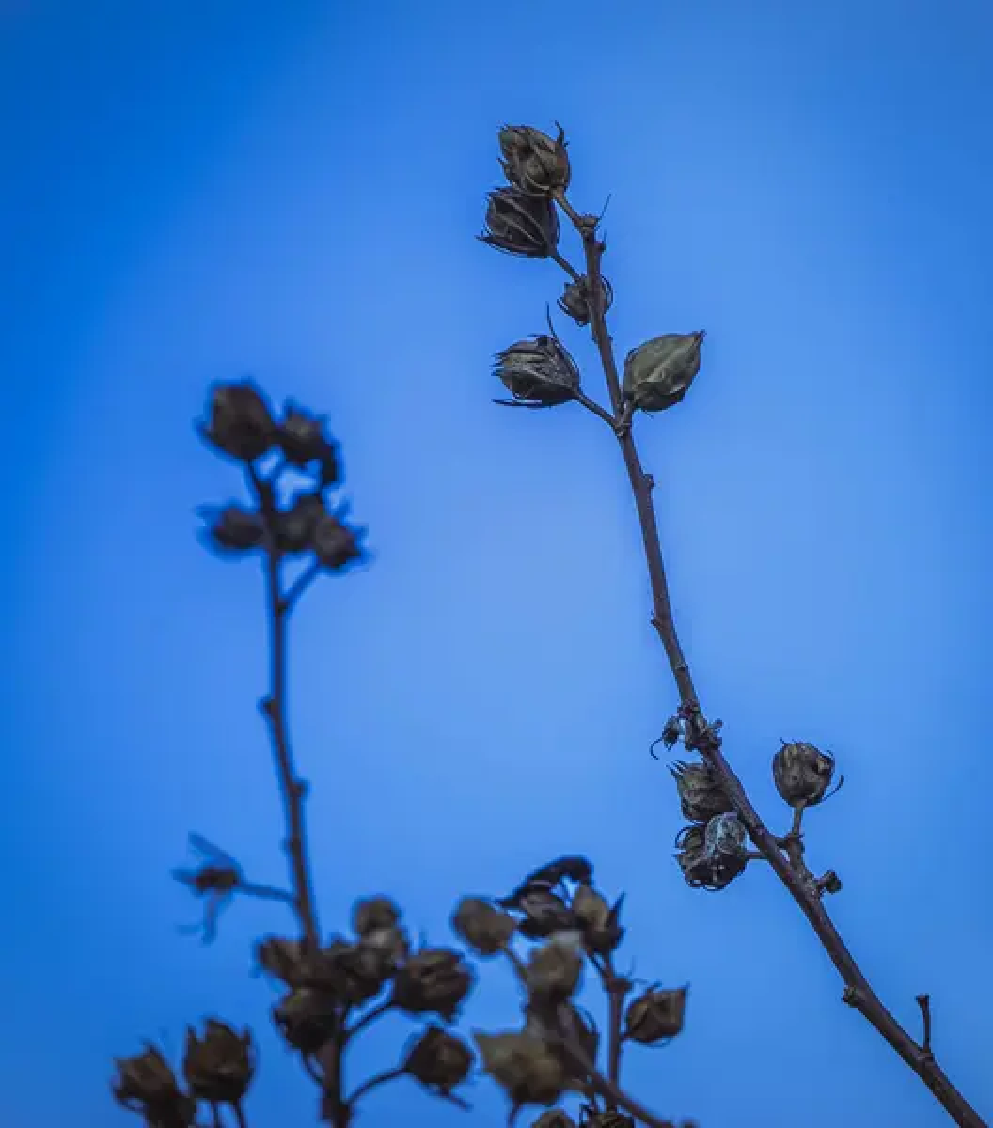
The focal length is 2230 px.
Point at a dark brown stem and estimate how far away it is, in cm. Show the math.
Position in the image: (709, 745)
Edge pixels: (559, 203), (958, 1121)
Apparent size = √((958 − 559)² + (1121 − 203)²) = 1001 px
Real size ≈ 25.2 cm
Depth = focal length × real size ÷ apparent size = 2230 × 25.2 ÷ 1001 = 56.1 cm
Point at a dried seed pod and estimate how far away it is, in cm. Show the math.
Position in the image: (523, 1066)
Edge pixels: (474, 1034), (565, 1091)
Apparent size = √((565 − 474)² + (1091 − 1034)²) = 107 px
Real size ≈ 2.1 cm
Depth = focal length × real size ÷ apparent size = 2230 × 2.1 ÷ 107 = 43.8 cm
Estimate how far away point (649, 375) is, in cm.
63.5
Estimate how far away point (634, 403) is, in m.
0.635
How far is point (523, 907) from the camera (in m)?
0.481
